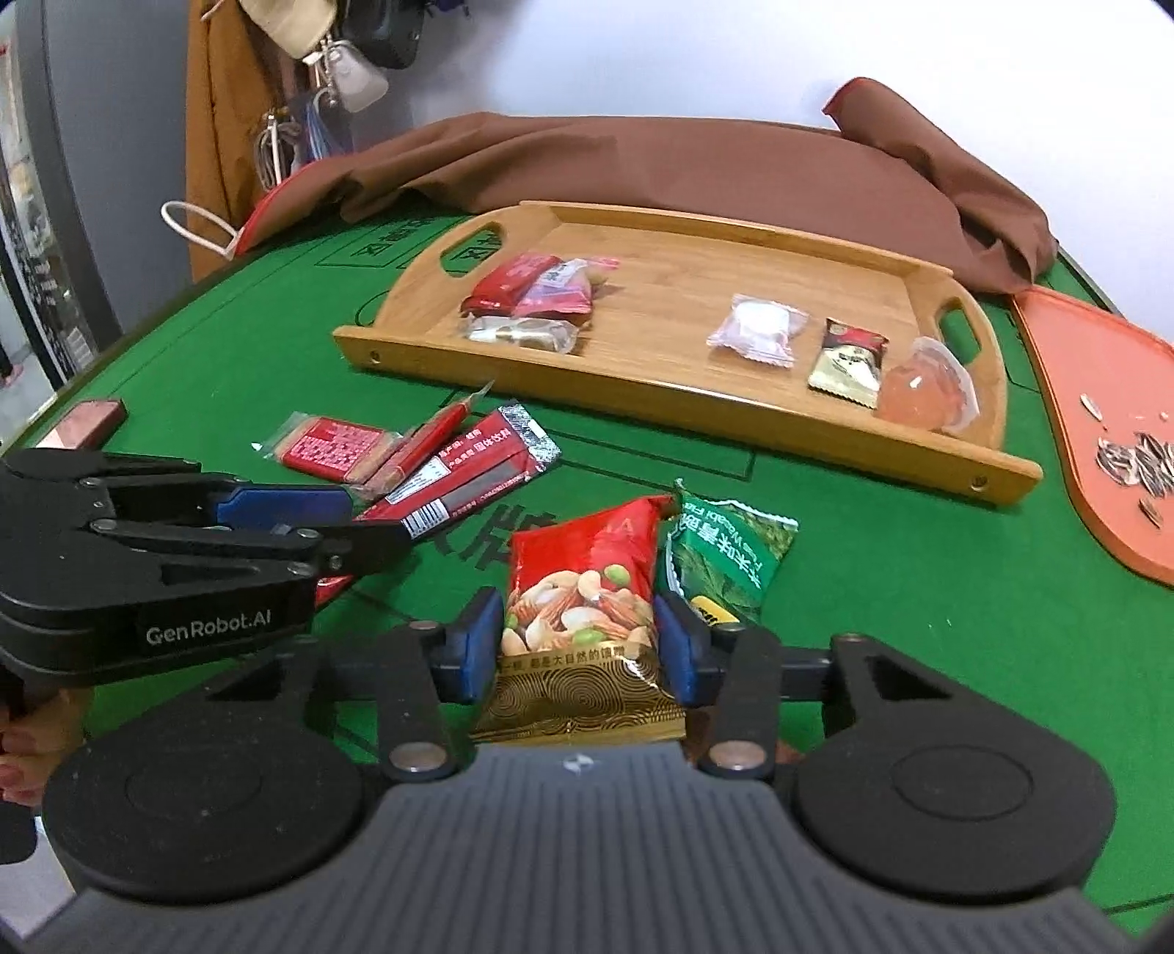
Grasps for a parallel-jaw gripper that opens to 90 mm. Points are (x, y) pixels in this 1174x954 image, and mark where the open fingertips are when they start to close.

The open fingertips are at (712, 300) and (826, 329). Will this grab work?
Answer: No

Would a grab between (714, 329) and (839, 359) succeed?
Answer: No

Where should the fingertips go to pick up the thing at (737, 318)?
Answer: [[708, 326], [812, 353]]

